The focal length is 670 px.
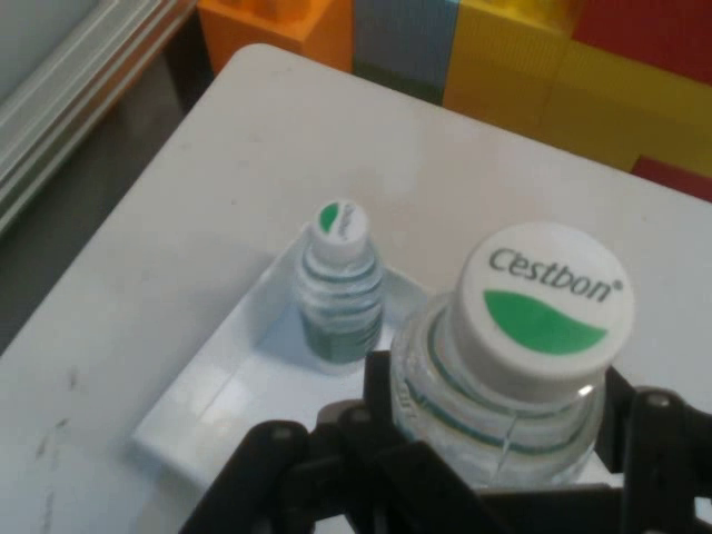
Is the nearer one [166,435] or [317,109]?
[166,435]

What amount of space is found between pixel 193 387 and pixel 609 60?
646mm

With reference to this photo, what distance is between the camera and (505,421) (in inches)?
5.48

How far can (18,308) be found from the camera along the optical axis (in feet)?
2.60

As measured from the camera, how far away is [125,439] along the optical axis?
50.7 centimetres

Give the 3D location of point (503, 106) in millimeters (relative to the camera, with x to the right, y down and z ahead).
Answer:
(211, -230, 972)

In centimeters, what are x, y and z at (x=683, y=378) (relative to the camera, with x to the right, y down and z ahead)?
(26.0, 9.0, 54.2)

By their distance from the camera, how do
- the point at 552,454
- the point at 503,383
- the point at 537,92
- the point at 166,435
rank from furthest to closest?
the point at 537,92, the point at 166,435, the point at 552,454, the point at 503,383

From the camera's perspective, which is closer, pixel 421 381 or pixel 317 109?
pixel 421 381

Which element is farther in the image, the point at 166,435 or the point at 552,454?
the point at 166,435

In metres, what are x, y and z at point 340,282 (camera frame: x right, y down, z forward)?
(-0.010, 0.010, 0.408)

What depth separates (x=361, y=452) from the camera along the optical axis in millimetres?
123

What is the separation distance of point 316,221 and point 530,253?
0.824 feet

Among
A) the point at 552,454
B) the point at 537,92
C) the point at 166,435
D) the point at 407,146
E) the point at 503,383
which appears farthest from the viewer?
the point at 537,92

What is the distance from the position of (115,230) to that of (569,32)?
58.3 centimetres

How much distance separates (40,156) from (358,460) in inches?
23.19

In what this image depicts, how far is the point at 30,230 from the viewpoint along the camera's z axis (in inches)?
30.87

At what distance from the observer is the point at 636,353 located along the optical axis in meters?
0.55

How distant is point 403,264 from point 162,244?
0.689ft

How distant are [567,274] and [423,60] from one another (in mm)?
946

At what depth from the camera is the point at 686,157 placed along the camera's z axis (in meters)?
0.90

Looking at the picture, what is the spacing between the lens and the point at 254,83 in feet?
2.23

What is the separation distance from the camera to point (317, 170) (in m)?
0.63
